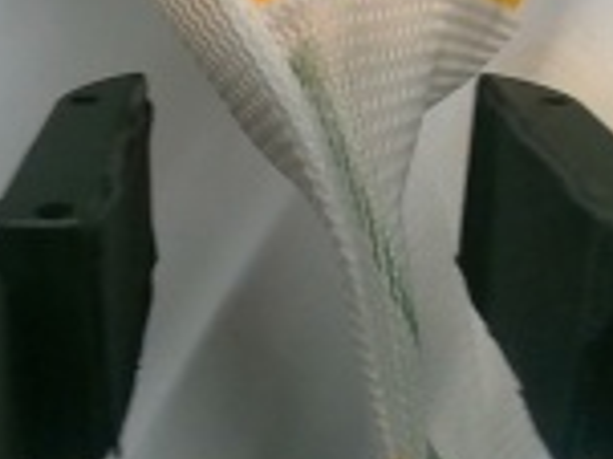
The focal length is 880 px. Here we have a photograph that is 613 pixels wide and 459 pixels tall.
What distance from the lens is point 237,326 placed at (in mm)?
127

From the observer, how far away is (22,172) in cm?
8.4

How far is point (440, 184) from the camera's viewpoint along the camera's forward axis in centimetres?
13.5

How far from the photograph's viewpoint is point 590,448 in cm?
8.2

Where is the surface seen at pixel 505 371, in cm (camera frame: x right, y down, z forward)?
(2.7, 1.9, 12.2)

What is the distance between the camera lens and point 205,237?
0.438 ft

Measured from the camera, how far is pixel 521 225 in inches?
3.52

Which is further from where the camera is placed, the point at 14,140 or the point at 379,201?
the point at 14,140

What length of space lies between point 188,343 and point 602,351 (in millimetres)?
63

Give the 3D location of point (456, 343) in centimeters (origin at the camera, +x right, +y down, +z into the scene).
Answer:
(2.0, 1.6, 12.4)

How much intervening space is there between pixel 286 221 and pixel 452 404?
37 millimetres

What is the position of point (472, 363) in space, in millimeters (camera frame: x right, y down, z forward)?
(22, 18, 122)

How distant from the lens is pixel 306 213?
138 millimetres

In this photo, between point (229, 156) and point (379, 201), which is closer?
point (379, 201)

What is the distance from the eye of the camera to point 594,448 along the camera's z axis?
0.082 m

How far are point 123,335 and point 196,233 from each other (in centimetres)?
4.8

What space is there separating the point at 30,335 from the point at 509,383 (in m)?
0.068

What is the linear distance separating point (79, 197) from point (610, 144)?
0.053 metres

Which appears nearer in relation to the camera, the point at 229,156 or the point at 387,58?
the point at 387,58

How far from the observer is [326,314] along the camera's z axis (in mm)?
130

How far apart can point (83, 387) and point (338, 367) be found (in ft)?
0.171
